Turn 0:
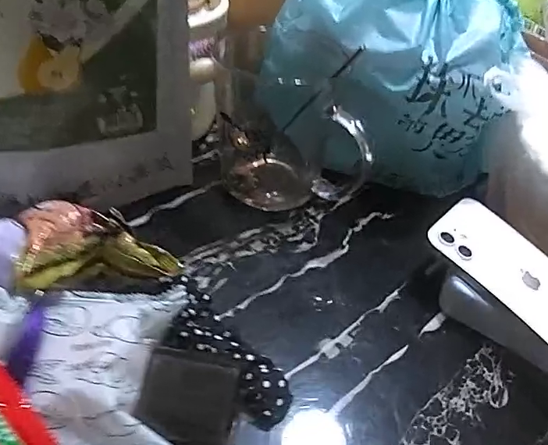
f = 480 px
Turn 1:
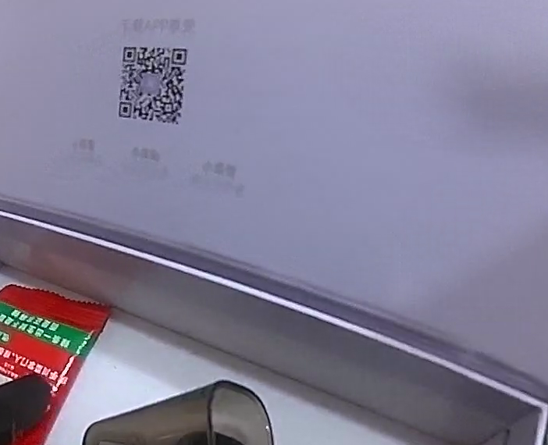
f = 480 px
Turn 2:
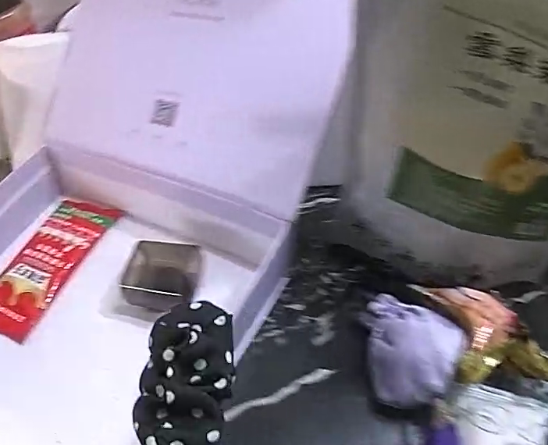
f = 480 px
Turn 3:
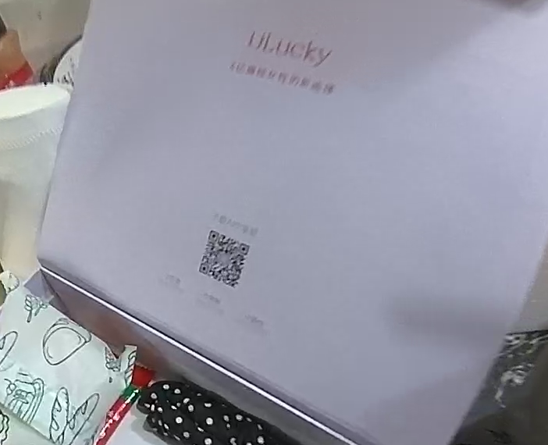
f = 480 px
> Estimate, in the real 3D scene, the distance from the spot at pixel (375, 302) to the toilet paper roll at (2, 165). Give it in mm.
164
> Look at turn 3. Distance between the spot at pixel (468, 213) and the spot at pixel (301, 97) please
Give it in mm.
63
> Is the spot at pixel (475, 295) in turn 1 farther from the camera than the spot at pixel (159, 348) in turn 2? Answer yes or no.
No.
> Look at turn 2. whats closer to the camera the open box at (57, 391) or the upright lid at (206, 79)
open box
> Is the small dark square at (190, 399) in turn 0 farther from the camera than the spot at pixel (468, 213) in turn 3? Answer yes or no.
Yes.
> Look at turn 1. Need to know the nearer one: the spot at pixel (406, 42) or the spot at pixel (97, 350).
spot at pixel (406, 42)
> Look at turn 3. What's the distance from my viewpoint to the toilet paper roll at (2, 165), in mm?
188
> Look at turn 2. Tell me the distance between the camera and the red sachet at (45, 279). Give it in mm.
320
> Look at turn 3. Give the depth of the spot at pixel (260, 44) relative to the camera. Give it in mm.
161
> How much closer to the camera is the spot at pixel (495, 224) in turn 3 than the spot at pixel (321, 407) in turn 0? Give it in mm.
107
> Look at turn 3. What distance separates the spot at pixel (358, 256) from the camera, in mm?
148
